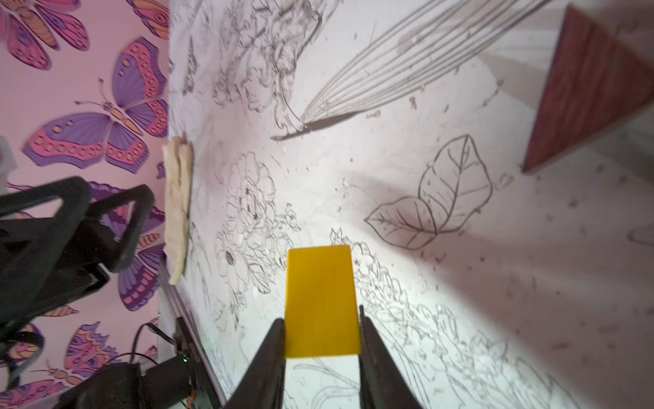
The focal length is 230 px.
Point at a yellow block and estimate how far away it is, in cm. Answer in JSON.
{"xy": [321, 320], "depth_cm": 9.0}
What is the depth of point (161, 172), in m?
0.554
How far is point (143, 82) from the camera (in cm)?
49.2
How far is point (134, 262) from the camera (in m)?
0.568
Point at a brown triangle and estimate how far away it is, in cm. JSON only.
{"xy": [593, 67], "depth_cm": 5.6}
